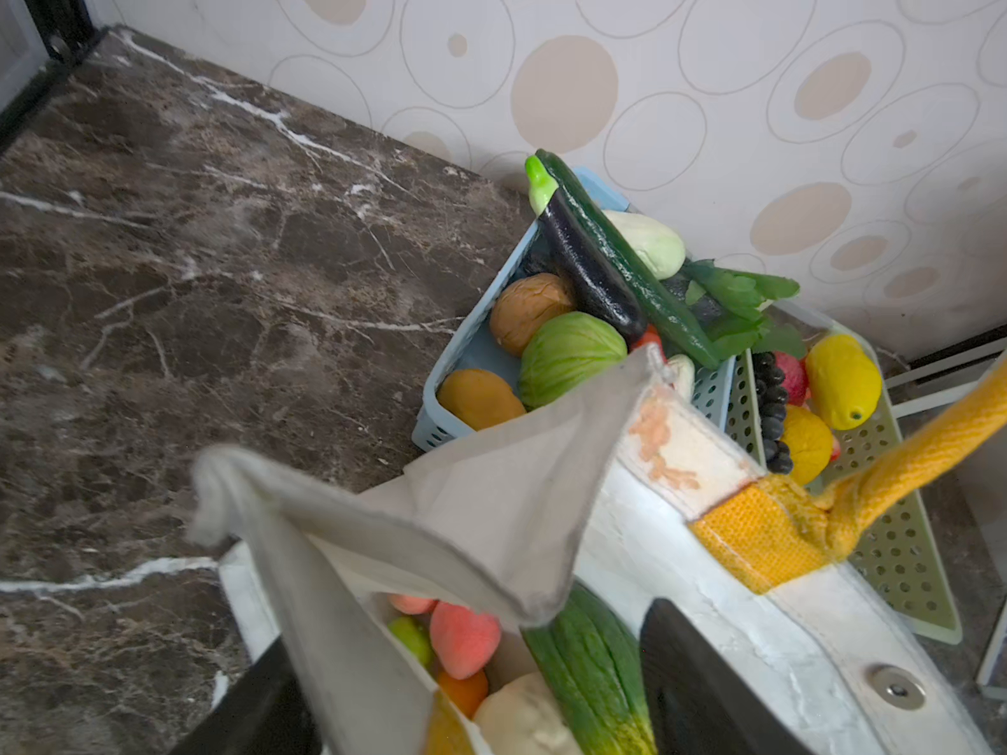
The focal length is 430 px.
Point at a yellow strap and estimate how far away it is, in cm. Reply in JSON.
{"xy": [776, 531], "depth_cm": 15.5}
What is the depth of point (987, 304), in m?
0.615
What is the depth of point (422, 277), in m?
0.392
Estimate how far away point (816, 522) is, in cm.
14.7
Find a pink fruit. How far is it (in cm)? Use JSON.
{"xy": [466, 635], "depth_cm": 23.8}
